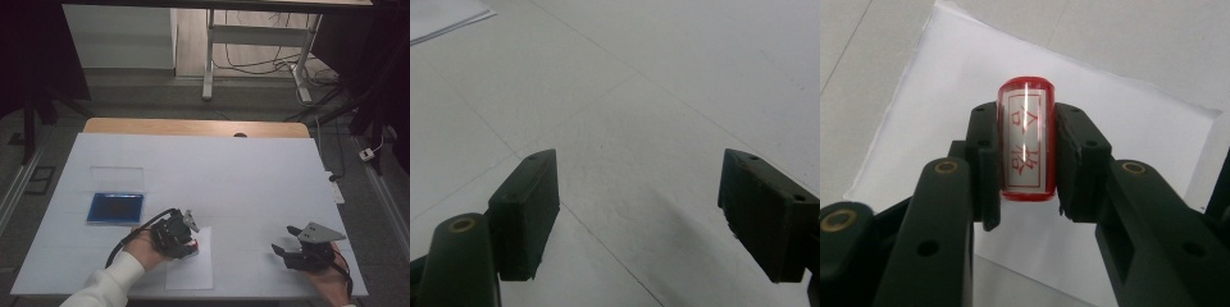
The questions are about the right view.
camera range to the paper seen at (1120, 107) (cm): 14.5
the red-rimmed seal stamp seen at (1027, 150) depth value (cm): 10.3
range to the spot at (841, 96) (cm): 13.1
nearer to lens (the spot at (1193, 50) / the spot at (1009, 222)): spot at (1009, 222)
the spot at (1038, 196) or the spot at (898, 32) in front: spot at (1038, 196)
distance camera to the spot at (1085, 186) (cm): 8.8
